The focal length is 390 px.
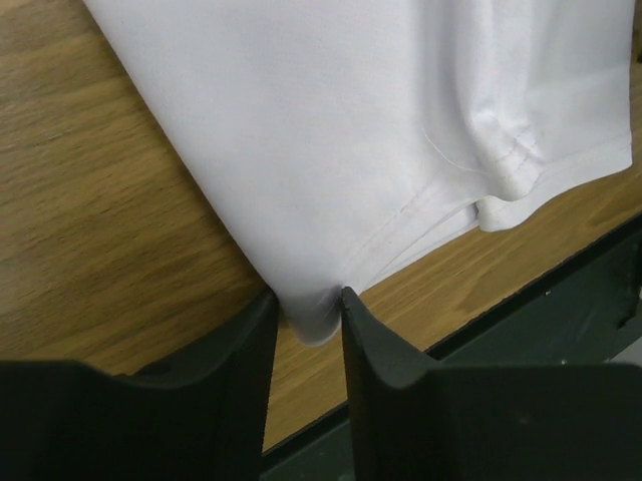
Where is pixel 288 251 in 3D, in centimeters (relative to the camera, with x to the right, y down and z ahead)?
(-1.2, 0.2, 13.8)

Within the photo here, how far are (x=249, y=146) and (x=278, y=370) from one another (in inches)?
3.83

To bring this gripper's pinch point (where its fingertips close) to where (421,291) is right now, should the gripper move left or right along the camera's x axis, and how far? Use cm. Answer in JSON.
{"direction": "right", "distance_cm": 5.4}

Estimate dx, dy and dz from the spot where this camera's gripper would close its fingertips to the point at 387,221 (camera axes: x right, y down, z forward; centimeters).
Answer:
(3.1, -2.8, 0.5)

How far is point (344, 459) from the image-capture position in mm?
215

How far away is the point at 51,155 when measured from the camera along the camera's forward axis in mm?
102

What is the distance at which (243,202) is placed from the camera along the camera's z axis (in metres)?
0.125

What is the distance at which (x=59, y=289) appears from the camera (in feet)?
0.378

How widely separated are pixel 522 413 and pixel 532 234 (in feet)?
0.699

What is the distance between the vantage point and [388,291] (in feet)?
0.594

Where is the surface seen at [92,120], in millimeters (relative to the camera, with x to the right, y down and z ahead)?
(-61, -33, 103)

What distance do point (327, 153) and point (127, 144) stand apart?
0.061 metres

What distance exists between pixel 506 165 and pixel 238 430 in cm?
12.8

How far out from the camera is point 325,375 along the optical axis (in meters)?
0.183

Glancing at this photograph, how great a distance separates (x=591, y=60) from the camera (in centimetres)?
17.3

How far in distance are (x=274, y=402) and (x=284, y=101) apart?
12.7cm

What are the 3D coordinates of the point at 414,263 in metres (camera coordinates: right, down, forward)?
(0.042, 0.008, 0.182)

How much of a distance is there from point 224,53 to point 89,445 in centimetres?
10.0

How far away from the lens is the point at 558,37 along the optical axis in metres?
0.160

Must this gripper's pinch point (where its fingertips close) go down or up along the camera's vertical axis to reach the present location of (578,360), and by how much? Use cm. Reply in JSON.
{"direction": "down", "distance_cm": 7.2}

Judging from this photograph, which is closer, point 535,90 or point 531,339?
point 535,90

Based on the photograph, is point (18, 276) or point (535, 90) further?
point (535, 90)

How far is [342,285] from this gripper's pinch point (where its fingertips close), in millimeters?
15

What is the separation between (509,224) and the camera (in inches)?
6.95

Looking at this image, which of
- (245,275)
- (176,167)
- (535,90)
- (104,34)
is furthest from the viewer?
(535,90)

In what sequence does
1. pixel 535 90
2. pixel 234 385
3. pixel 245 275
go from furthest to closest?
pixel 535 90, pixel 245 275, pixel 234 385

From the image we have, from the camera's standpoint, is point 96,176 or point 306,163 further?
point 306,163
